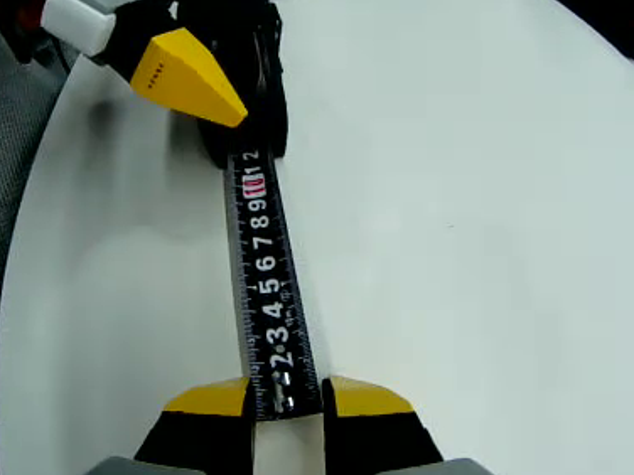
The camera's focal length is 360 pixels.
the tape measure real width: 2 cm
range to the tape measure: 12 cm
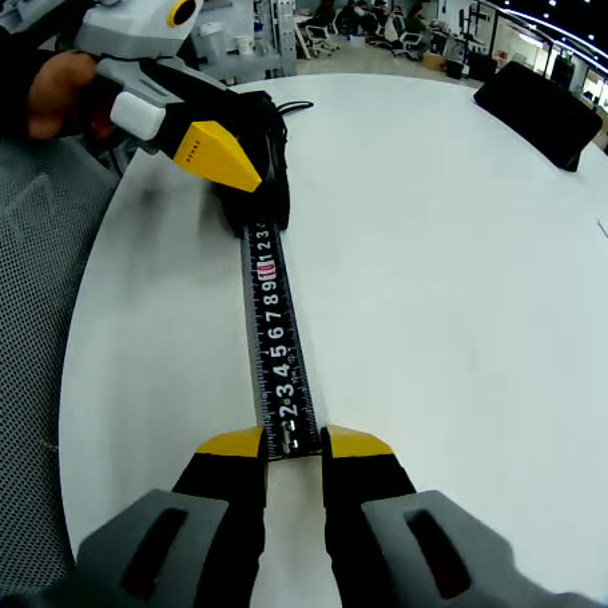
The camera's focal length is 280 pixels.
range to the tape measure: 12 cm
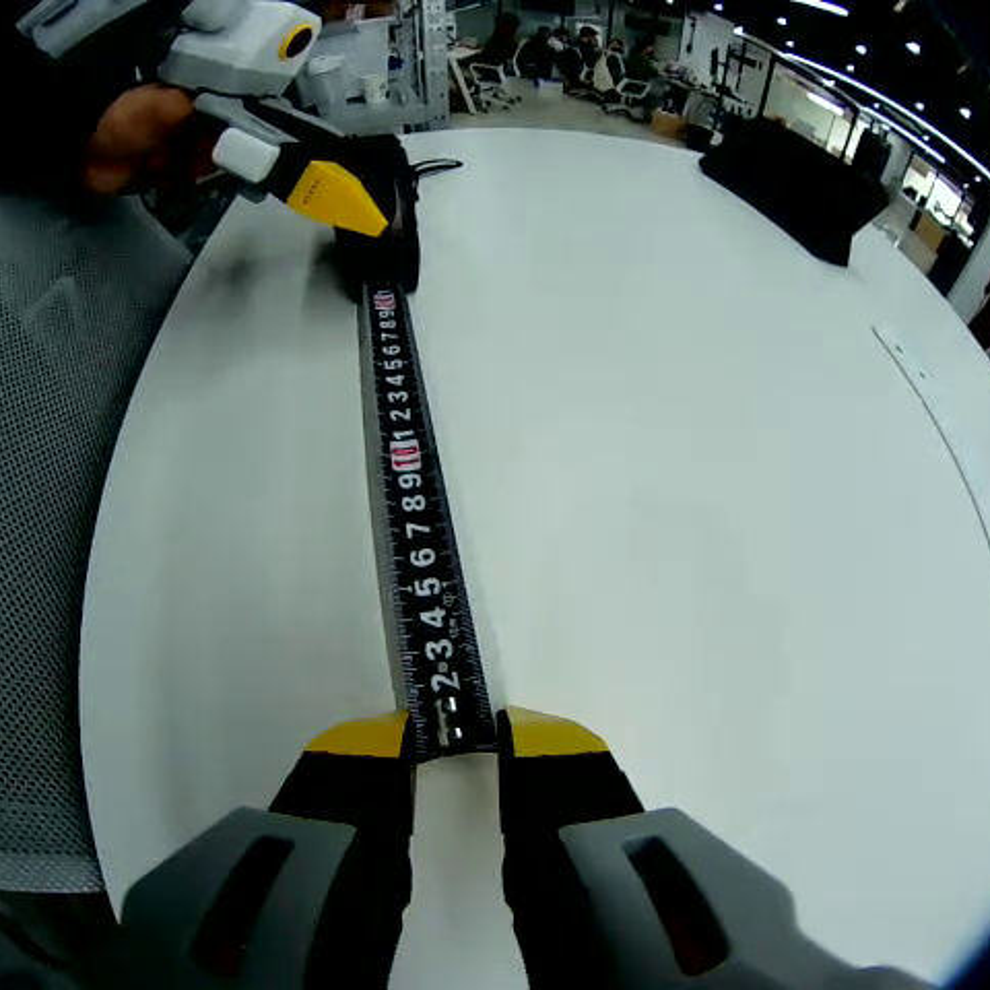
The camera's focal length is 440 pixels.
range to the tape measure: 13 cm
